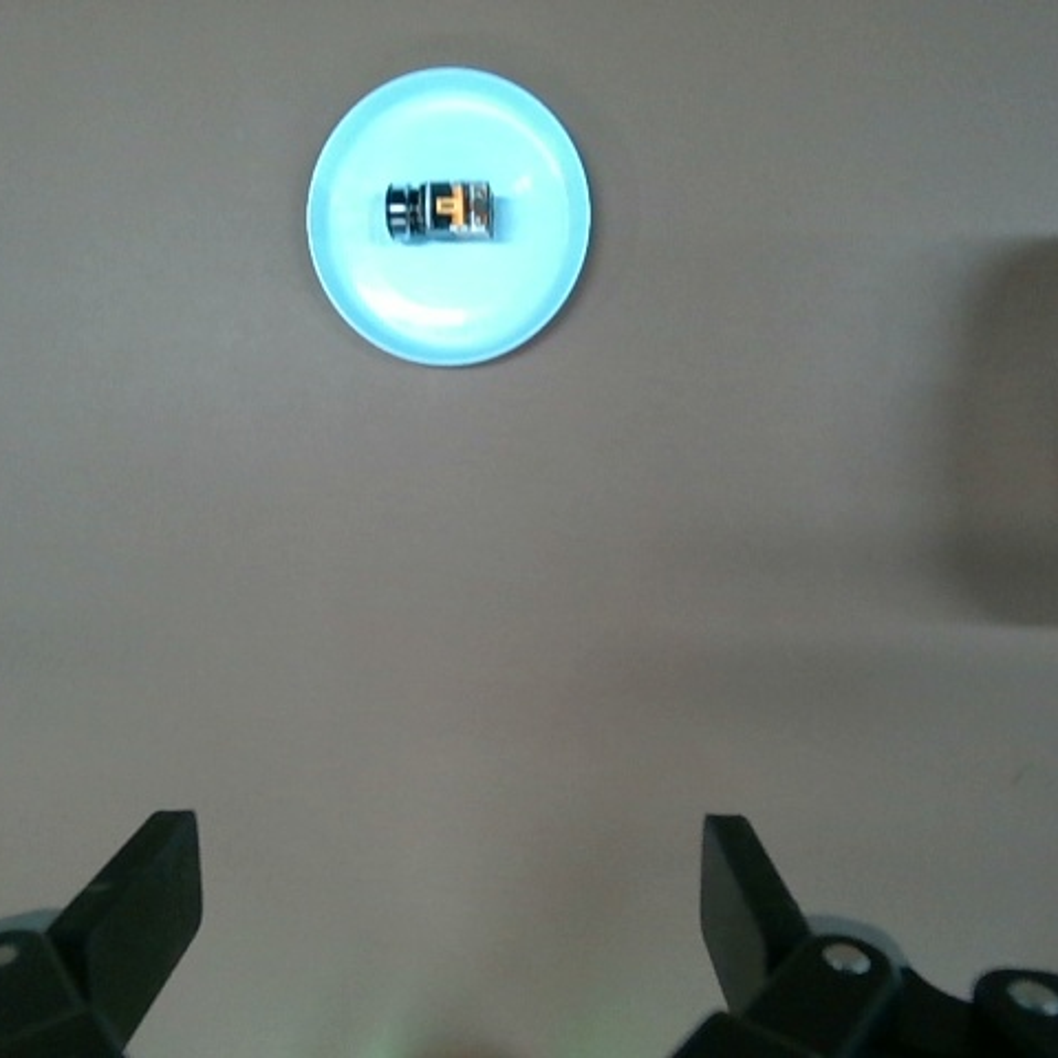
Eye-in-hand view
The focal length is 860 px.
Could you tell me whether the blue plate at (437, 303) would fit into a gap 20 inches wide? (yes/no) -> Yes
